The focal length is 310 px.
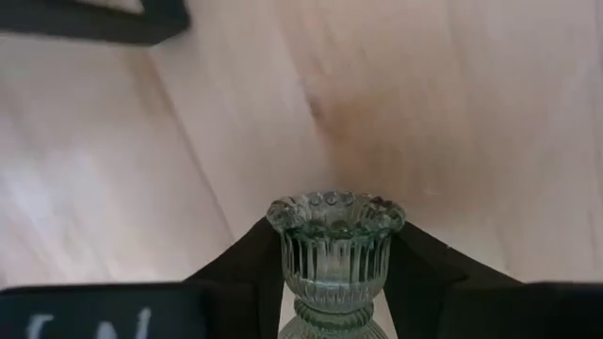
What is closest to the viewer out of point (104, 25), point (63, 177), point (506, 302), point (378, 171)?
point (506, 302)

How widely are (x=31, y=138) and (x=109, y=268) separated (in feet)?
0.203

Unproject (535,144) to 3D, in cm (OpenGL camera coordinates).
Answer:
(6.9, 0.8, -9.0)

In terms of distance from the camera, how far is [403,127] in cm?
9.5

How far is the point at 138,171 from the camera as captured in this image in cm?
11.6

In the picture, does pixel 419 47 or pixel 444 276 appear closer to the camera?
pixel 444 276

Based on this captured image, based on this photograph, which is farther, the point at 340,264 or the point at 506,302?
the point at 340,264

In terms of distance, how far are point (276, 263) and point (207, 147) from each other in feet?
0.167

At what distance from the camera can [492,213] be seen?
98 millimetres

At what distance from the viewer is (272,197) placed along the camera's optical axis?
0.360ft

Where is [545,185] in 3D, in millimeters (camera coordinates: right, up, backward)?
(74, -4, -93)

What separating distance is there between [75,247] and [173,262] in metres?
0.047

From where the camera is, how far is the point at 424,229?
10.4 centimetres

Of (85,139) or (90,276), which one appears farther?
(90,276)

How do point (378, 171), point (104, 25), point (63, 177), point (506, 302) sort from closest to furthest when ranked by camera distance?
point (506, 302) → point (104, 25) → point (378, 171) → point (63, 177)

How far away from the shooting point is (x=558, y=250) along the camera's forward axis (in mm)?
99

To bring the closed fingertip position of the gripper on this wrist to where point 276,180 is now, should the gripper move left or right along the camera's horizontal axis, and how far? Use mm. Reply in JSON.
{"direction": "left", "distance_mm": 20}

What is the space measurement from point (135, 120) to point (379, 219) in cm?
9.1

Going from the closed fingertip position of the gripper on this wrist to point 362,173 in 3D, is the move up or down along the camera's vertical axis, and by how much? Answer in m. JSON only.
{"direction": "up", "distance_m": 0.019}

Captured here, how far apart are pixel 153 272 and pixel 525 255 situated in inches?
5.63

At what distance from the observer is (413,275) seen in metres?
0.073

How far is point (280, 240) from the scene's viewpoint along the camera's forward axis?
3.31 inches

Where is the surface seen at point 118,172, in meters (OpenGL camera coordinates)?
(-0.072, 0.000, -0.118)

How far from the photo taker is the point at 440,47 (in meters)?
0.086

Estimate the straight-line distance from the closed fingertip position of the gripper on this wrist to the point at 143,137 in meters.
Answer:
0.076

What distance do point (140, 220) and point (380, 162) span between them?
0.097m

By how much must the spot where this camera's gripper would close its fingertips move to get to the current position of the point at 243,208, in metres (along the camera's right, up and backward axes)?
(-0.032, 0.006, -0.004)
